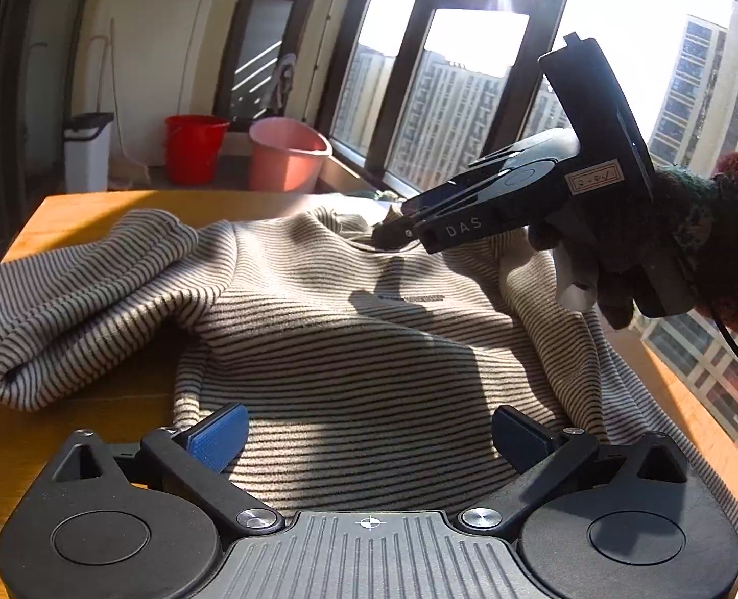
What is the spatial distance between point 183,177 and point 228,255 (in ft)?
5.96

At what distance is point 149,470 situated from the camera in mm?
79

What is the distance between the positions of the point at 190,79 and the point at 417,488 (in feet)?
7.39

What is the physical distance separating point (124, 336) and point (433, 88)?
1.67m

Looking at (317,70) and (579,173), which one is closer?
(579,173)

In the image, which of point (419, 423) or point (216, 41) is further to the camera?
point (216, 41)

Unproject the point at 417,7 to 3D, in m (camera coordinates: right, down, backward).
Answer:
(0.223, -1.354, -1.368)

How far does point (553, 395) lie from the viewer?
210 millimetres

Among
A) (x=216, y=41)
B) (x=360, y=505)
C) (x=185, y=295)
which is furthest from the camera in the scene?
(x=216, y=41)

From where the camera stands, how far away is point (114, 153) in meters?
1.51

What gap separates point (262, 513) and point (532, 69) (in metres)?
1.34

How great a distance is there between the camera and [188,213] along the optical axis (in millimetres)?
327

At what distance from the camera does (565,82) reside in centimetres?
15.2

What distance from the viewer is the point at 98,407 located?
141 millimetres

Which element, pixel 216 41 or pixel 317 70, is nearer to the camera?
pixel 216 41

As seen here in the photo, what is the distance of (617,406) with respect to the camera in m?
0.20

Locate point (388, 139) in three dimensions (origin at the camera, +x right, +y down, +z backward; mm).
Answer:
(96, -774, -1725)

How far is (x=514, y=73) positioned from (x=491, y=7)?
380 millimetres

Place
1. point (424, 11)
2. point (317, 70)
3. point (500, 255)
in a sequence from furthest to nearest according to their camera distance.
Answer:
point (317, 70), point (424, 11), point (500, 255)

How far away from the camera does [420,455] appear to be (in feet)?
0.52

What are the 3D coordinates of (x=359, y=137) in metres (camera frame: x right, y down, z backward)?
(-0.053, -0.907, -2.001)

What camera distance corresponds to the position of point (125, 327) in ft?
0.49

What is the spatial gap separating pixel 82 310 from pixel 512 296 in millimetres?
270
